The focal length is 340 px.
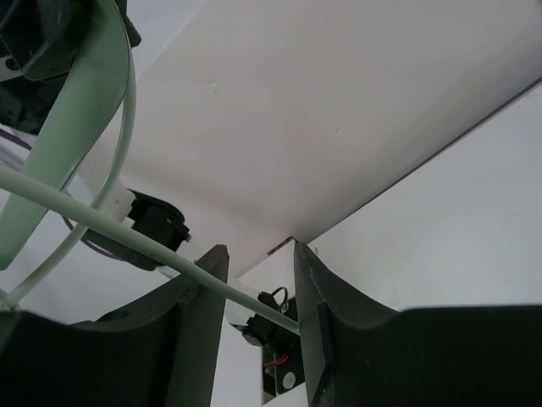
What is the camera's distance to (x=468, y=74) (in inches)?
28.60

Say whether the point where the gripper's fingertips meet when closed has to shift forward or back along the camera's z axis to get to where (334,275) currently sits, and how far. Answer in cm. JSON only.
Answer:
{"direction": "back", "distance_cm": 5.0}

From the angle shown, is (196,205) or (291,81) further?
(196,205)

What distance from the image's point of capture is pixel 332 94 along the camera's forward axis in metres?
0.73

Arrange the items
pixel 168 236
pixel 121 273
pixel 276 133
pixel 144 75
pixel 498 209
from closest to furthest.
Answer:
pixel 168 236, pixel 498 209, pixel 144 75, pixel 276 133, pixel 121 273

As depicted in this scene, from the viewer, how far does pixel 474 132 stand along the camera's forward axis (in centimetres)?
69.4

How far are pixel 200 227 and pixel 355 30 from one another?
594mm

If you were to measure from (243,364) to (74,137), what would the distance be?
708 millimetres

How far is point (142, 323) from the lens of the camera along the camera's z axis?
6.3cm

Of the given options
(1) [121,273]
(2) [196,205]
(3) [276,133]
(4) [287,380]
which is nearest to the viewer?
(4) [287,380]

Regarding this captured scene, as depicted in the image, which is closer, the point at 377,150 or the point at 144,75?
the point at 144,75

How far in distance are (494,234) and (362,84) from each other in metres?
0.40

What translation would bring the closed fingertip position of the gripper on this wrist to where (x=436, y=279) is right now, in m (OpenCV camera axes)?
(0.274, 0.101, 0.396)

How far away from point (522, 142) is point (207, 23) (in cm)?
62.2

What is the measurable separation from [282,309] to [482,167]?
1.642ft

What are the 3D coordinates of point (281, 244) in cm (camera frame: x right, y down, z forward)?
(2.5, 10.9, 94.4)

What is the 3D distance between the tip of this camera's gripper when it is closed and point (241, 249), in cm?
81.5

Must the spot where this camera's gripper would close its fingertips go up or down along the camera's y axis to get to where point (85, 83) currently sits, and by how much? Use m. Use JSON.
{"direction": "up", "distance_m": 0.070}

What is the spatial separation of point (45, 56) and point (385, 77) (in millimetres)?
701

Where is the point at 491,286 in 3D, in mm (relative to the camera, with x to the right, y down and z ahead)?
(315, 115, 476)

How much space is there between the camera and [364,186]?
86.2cm

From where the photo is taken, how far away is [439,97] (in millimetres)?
750

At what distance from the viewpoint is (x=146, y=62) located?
663 mm

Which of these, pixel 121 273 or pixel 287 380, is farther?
pixel 121 273

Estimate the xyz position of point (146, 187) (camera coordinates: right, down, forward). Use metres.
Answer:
(-0.312, -0.045, 0.824)

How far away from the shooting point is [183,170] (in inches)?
31.54

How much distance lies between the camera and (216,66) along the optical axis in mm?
679
